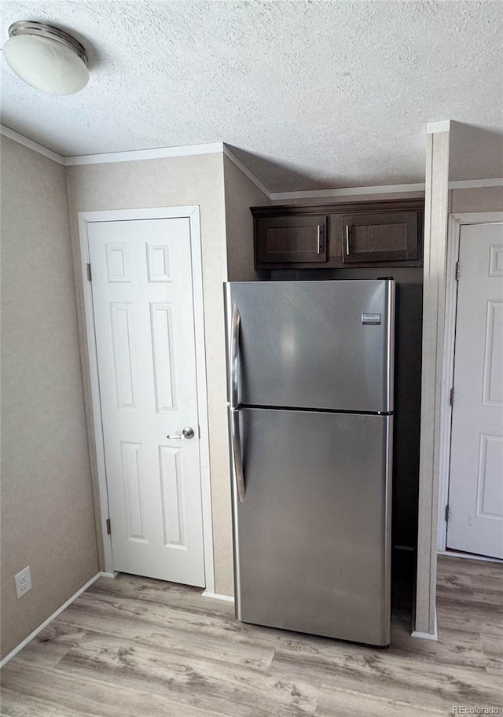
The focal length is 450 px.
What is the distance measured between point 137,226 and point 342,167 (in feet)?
3.87

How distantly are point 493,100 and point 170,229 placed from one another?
4.83 feet

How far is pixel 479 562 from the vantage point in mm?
2816

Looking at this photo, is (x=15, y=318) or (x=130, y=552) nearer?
(x=15, y=318)

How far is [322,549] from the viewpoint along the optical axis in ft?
6.73

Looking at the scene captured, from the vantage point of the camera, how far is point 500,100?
5.38ft

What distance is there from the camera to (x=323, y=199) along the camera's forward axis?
3.02 m

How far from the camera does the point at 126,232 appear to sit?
2.33 metres

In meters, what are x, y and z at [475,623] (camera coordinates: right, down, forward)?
(1.13, 1.33, 2.26)

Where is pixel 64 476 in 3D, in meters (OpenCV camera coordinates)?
(-0.99, 0.62, 2.38)

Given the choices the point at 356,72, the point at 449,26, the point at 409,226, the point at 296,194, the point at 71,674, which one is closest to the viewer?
the point at 449,26

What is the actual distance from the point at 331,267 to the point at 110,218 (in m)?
1.24

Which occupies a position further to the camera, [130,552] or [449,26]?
[130,552]

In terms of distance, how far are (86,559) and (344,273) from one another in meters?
2.38

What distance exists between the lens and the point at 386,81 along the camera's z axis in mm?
1530

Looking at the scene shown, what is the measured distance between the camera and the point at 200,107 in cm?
173

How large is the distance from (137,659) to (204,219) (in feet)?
6.88

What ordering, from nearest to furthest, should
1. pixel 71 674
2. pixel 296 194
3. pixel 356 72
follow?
pixel 356 72 < pixel 71 674 < pixel 296 194

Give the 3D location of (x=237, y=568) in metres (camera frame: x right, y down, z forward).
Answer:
(-0.07, 1.03, 2.20)

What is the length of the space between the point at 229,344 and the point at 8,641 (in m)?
1.68

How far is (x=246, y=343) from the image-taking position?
2037 mm

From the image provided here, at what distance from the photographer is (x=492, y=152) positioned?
221 centimetres

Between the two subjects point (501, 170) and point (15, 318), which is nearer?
point (15, 318)
